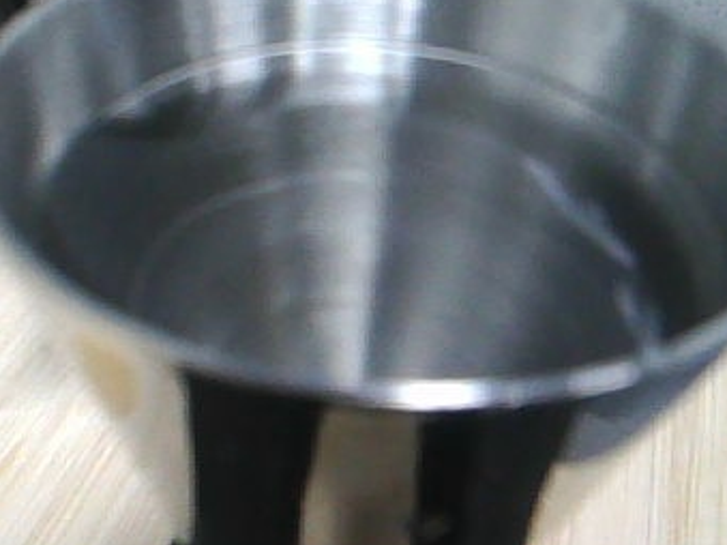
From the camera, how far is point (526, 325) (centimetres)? Maybe 11.6 cm.
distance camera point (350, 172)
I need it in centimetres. It's 11.6 cm away.
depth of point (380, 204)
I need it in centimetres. About 11.7 cm from the camera.
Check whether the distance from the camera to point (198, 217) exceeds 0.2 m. no
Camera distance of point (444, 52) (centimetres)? It's 11.1 cm away.
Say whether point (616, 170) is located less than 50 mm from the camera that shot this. no
